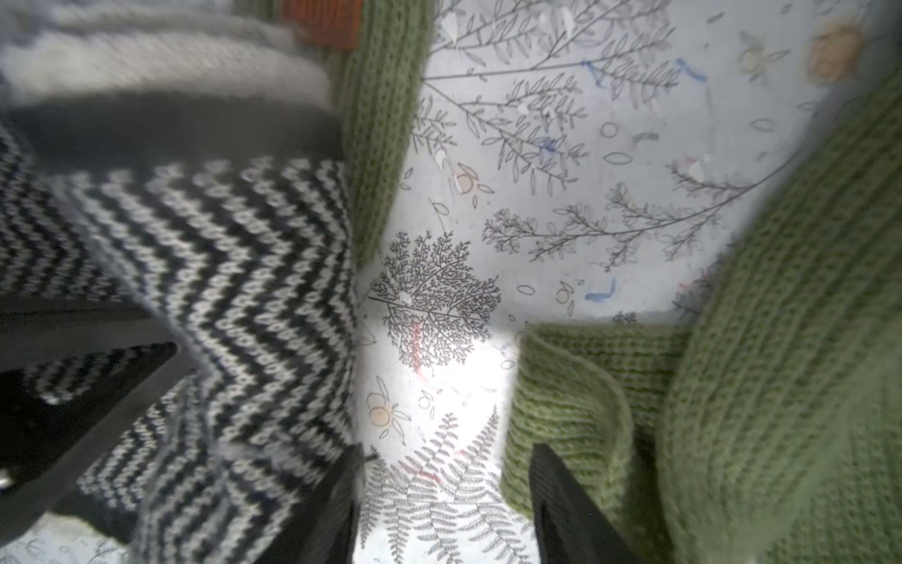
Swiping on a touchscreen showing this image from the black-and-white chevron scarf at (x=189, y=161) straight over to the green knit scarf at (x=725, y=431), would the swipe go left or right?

right

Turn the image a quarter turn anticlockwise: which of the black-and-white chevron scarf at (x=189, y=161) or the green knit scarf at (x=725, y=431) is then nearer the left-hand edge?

the black-and-white chevron scarf

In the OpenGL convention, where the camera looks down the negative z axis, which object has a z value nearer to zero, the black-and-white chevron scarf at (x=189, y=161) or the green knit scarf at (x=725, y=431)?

the black-and-white chevron scarf

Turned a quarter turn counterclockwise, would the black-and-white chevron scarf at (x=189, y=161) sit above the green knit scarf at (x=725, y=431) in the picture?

no

